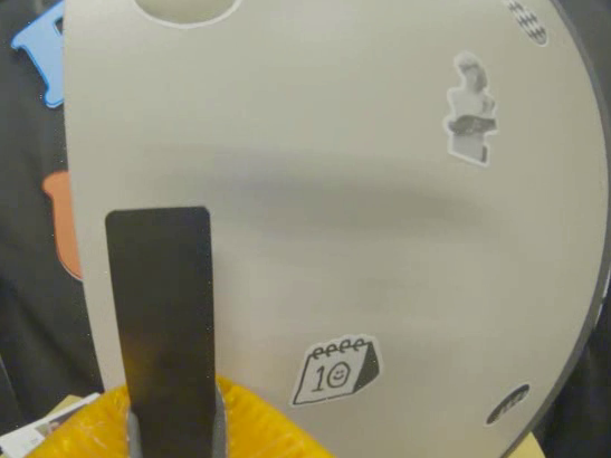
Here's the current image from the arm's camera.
**How far does the spot at pixel (79,383) sit from the spot at pixel (18,174), in cm? Return JSON.**
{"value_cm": 65.3}

**Compute the depth of the spot at pixel (47,153) in camera coordinates. (in cm) Return JSON.**
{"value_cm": 66.5}

**In the actual world, the spot at pixel (55,2) is how far from the spot at pixel (1,212), in cm? Return JSON.**
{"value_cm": 70.2}

**What's the camera depth reading for the spot at pixel (79,383), in cm? Return JSON.**
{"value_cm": 71.8}

**distance camera the spot at pixel (18,174)
(in cm) Return JSON.**
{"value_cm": 64.6}

**Find the depth of the spot at pixel (8,231). (in cm) Return JSON.**
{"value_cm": 64.6}

